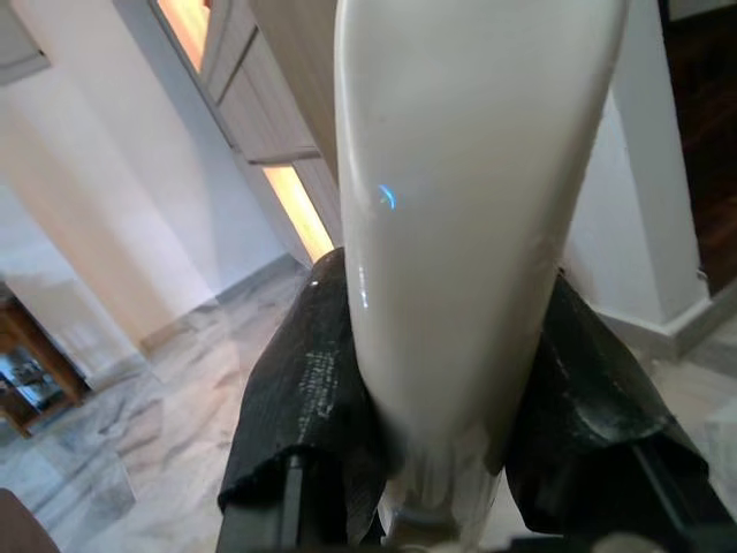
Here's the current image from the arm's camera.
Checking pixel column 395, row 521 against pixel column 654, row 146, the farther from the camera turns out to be pixel column 654, row 146.
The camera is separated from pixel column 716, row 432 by 94.9 cm.
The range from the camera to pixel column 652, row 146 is 95.9 cm.
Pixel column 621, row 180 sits 100.0 cm from the camera.
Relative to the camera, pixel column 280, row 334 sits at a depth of 6.9 cm.
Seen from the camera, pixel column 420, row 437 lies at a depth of 6.1 cm.
